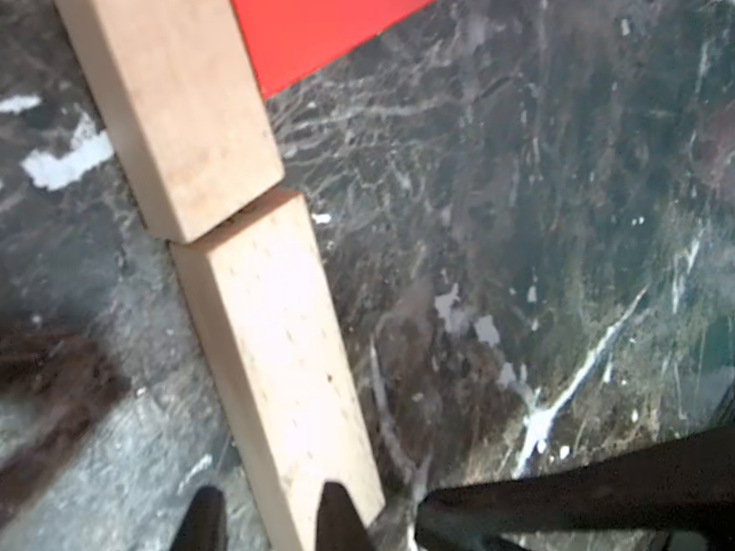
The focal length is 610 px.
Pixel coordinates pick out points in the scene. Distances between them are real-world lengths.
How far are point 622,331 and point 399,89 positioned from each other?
0.177m

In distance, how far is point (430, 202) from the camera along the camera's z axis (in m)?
0.175

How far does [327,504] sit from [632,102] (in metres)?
0.236

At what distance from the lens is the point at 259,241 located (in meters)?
0.113

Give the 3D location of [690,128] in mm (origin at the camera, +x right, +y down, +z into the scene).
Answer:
(158, -71, 327)

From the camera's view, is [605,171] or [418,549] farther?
[605,171]

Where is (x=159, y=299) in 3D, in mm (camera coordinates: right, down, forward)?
(-41, 4, 115)

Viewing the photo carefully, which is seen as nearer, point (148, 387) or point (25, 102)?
point (25, 102)

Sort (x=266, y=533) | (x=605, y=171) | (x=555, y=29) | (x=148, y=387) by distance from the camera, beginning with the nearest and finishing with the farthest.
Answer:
1. (x=148, y=387)
2. (x=266, y=533)
3. (x=555, y=29)
4. (x=605, y=171)

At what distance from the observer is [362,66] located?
0.482ft

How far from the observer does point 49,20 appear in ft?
0.293

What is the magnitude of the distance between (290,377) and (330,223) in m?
0.038

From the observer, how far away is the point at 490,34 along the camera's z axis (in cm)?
18.6

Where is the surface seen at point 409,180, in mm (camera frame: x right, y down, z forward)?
(10, -25, 167)

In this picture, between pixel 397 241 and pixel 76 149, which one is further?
pixel 397 241

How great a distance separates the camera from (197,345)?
124 mm

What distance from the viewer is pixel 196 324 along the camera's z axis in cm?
12.2

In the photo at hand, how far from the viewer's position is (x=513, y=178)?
0.677 ft

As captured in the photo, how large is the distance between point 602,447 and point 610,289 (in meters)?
0.063

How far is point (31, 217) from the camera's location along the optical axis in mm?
93

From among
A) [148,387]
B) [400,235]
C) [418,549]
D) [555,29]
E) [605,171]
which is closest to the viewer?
[148,387]

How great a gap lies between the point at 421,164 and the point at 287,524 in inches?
3.56

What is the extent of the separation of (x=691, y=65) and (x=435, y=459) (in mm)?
238
